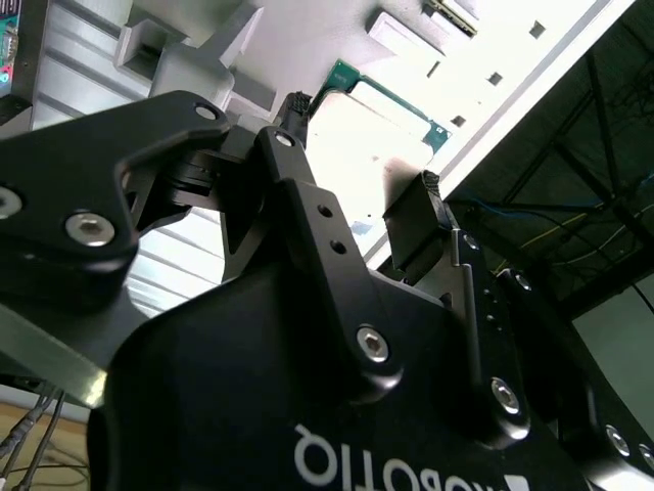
Operator: Compared with the spot at pixel (570, 198), is the spot at pixel (264, 313) farther from the camera? True or false?
Robot: false
Operator: I want to know how far the spot at pixel (356, 406) is from the camera. (in centimetres)
Robot: Estimated at 6.8 cm.
Operator: i need the depth for the spot at pixel (219, 50)
(in centimetres)
Robot: The spot at pixel (219, 50) sits about 18.3 cm away.
Operator: Guess how far the spot at pixel (584, 388) is from the lens. (in centimetres)
Robot: It's 9.9 cm away.
Operator: At what distance from the camera does the spot at pixel (600, 92) appear in centimetres?
Robot: Depth: 106.5 cm.
Operator: What's the range from the camera to the spot at pixel (289, 109) in centimetres?
Robot: Roughly 14.0 cm.
